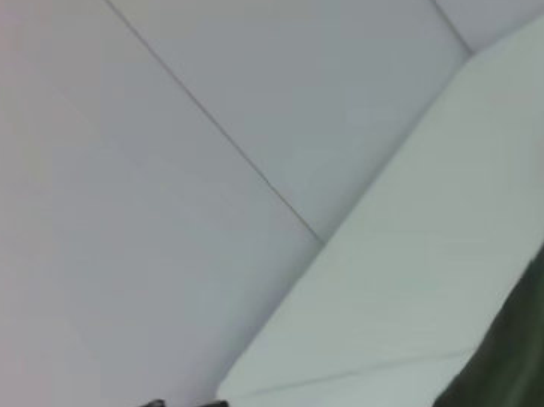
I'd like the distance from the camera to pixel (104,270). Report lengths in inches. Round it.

roughly 35 in

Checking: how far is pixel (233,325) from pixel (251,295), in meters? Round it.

roughly 0.04 m

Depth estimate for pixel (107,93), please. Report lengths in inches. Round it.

roughly 37 in

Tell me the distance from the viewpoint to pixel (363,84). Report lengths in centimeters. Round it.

roughly 113 cm

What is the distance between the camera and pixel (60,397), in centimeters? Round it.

roughly 85 cm

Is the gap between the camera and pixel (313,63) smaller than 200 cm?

yes

